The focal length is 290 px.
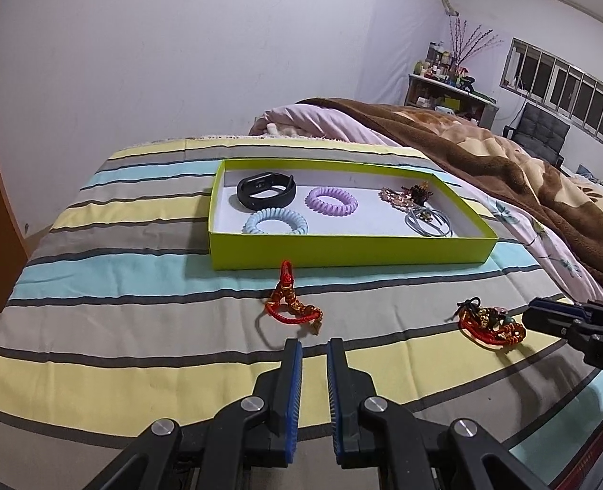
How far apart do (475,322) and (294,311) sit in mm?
145

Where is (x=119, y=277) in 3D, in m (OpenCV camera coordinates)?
(-0.146, 0.023, 0.200)

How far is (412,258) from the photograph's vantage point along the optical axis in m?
0.25

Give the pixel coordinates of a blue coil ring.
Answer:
(276,223)

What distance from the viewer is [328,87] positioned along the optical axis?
1638mm

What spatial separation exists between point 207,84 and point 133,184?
1089mm

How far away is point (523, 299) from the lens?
0.23 m

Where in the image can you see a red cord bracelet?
[289,303]

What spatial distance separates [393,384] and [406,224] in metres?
0.19

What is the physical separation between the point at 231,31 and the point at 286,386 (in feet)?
4.79

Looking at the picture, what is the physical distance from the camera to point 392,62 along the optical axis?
1874 millimetres

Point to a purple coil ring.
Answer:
[331, 201]

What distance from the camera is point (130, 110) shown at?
97.8 cm

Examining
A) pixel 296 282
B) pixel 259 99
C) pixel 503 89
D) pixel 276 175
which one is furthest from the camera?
pixel 503 89

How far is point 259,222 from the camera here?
10.77 inches

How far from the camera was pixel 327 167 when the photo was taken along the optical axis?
34.6 centimetres

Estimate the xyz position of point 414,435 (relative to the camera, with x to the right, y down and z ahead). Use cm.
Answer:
(2.9, 4.9, 6.0)

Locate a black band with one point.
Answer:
(265, 190)

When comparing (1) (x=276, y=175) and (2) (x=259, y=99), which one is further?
(2) (x=259, y=99)

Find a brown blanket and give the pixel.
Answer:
(534, 177)

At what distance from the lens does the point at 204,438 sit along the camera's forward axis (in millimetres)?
64

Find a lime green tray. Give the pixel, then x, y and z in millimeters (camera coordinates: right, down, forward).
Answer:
(349,253), at (38, 6, 230)
